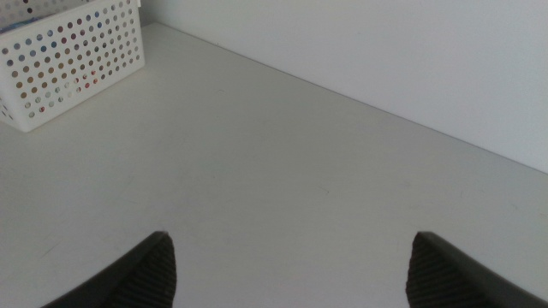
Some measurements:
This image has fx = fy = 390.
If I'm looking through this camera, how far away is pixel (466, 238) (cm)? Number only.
43.9
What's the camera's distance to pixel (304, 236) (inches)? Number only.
17.2
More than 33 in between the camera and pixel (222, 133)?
No.
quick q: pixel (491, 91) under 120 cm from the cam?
Yes.
